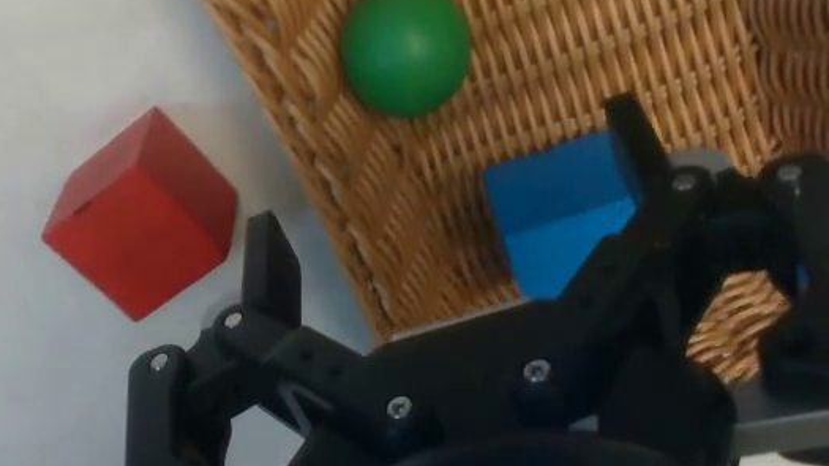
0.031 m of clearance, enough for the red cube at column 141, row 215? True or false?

false

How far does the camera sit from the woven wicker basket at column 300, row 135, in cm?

31.4

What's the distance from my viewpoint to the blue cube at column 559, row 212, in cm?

32.7

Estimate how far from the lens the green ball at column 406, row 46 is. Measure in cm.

31.3

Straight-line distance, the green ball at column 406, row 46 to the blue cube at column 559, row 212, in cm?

7.6

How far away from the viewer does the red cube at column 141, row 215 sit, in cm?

33.9

